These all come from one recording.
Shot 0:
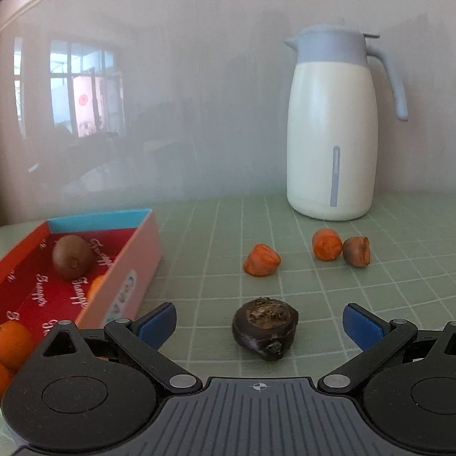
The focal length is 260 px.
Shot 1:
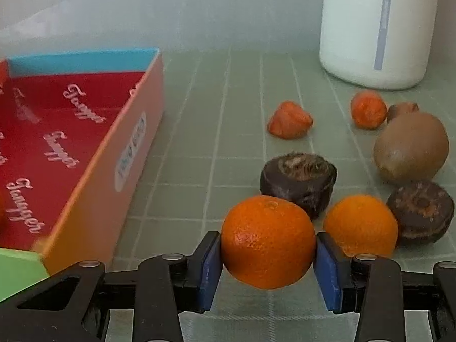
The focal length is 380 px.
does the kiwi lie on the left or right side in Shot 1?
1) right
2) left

1

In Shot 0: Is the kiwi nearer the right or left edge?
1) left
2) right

1

